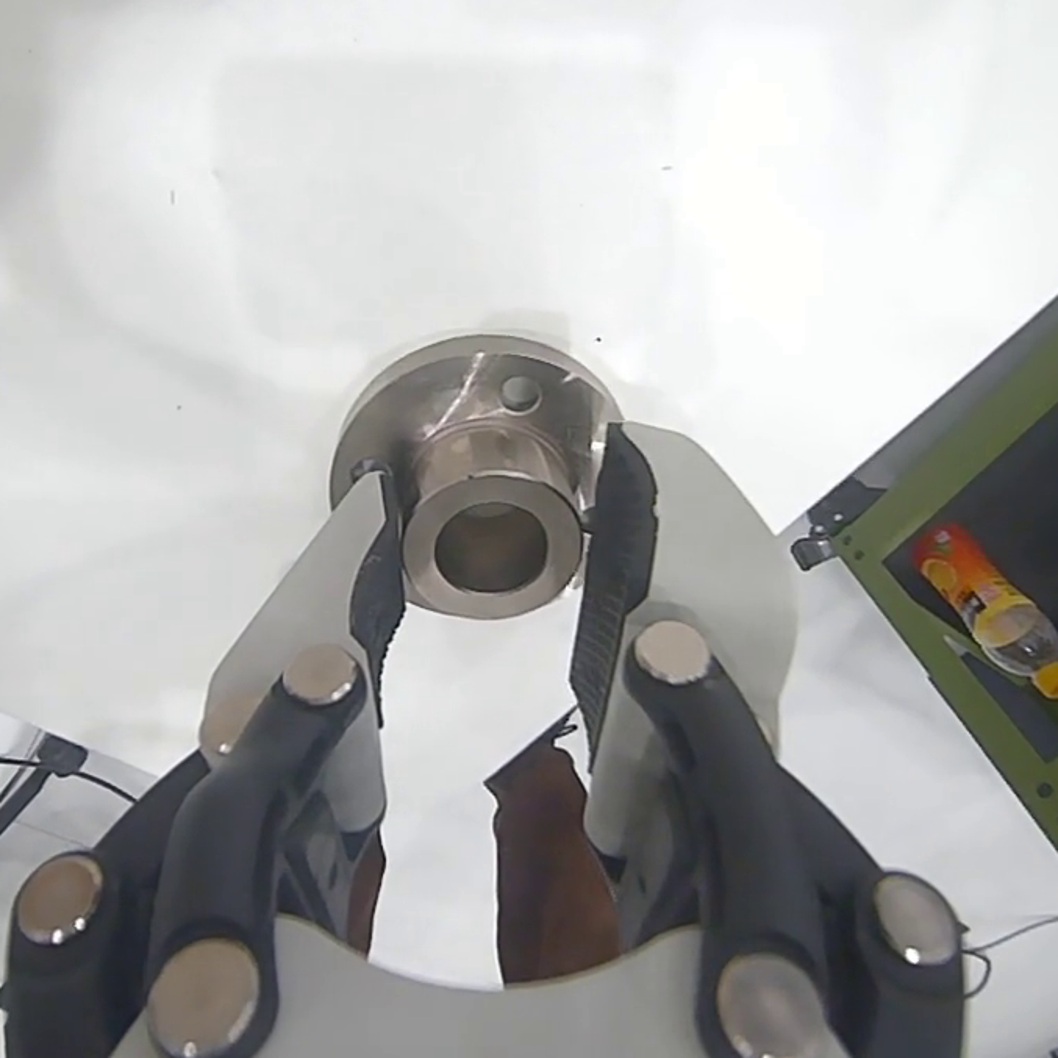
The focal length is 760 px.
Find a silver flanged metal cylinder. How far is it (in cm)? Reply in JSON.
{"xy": [488, 432], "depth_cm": 12.4}
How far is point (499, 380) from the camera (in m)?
0.12
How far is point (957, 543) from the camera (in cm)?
76.2
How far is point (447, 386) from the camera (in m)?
0.12
